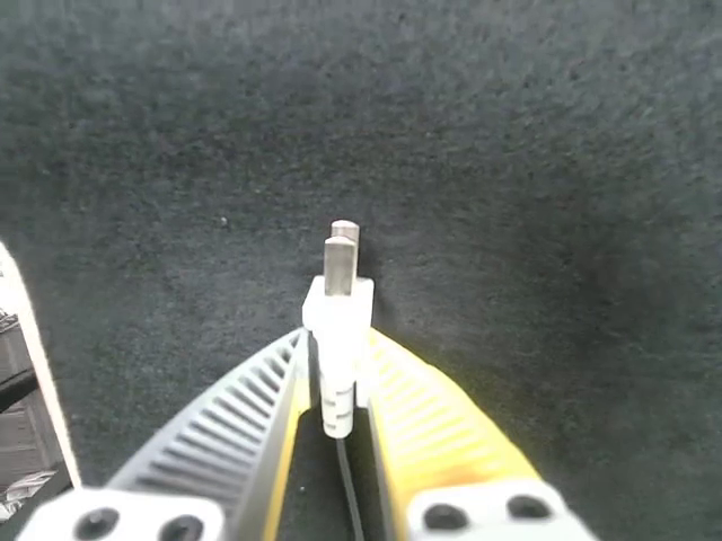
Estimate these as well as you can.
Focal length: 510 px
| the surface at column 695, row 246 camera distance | 0.138 m |
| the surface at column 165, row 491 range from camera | 0.079 m |
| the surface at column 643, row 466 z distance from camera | 0.163 m |
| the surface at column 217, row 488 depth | 0.080 m |
